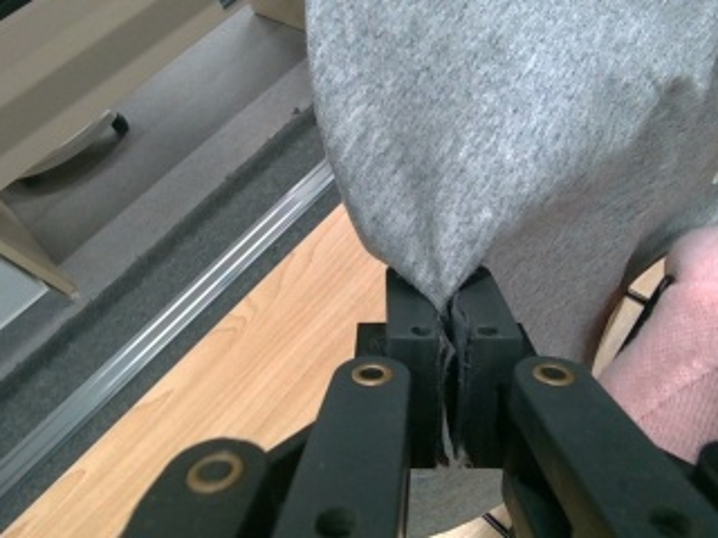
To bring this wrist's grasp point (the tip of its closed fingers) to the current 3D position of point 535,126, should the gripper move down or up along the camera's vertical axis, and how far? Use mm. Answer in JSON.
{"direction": "up", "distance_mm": 36}

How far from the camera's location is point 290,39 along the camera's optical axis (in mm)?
1722

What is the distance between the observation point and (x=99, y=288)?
1.322 metres

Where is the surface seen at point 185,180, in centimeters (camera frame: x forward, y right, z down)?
(146.5, -51.2, -26.2)

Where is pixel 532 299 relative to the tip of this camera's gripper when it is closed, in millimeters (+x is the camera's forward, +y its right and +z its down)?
(46, 42, 3)

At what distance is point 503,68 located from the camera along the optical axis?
0.094 m

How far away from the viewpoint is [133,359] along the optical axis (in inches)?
46.11

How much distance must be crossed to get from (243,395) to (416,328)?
330 millimetres

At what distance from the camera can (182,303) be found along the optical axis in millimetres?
1221

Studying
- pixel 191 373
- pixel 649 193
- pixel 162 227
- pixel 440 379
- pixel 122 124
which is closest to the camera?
pixel 440 379

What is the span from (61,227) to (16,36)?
62.9 centimetres

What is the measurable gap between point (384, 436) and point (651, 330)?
13.7 cm

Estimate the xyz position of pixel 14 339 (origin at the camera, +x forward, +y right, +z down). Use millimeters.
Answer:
(1267, -867, 178)

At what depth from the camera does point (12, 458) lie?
1.113 m

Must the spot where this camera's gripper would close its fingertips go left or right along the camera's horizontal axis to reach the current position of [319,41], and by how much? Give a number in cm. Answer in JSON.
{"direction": "left", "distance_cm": 2.3}

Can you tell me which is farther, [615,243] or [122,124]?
[122,124]

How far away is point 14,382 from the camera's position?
4.042 ft

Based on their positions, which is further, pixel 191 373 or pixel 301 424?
pixel 191 373

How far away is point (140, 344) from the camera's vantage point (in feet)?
3.896

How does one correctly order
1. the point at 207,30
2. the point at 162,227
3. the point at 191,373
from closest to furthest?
1. the point at 191,373
2. the point at 207,30
3. the point at 162,227

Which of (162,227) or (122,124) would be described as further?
(122,124)

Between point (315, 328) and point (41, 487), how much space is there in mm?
1014

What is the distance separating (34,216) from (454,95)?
1.789 meters

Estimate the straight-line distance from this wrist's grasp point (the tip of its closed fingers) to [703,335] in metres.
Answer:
0.096

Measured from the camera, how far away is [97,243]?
1.418m

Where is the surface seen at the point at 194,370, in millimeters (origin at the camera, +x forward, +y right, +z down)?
(412, -137, 85)

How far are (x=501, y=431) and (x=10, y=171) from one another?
4.358 ft
